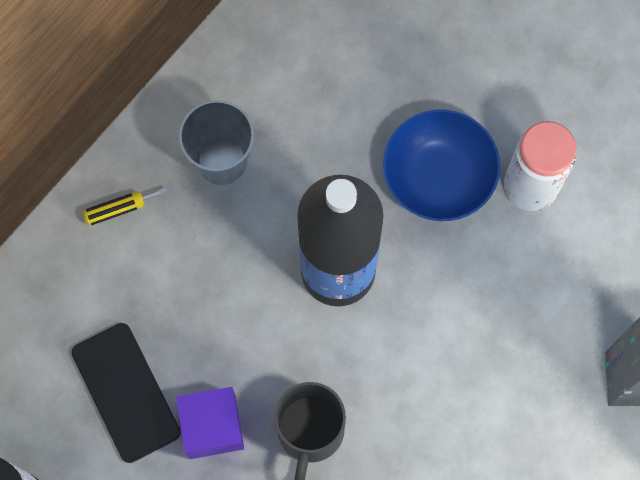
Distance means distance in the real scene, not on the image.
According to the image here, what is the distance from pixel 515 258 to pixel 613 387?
19.2 cm

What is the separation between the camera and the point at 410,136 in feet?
5.782

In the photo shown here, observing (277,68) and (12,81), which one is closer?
(12,81)

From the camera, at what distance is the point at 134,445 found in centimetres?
168.0

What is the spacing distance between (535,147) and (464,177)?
156 mm

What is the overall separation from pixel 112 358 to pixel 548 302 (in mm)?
510

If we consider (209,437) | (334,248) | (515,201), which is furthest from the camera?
(515,201)

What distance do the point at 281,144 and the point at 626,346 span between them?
478mm

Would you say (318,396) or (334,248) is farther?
(318,396)

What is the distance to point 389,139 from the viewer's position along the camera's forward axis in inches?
68.48

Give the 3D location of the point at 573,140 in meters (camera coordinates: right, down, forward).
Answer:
(0.278, -0.109, 1.628)

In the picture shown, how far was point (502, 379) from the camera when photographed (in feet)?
5.602

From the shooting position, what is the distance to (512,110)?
1792mm

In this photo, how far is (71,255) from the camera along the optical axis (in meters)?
1.746

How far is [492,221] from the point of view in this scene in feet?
5.761

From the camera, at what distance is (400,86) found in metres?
1.800

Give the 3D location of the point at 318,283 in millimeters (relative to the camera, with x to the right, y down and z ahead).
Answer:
(-2, 48, 1644)
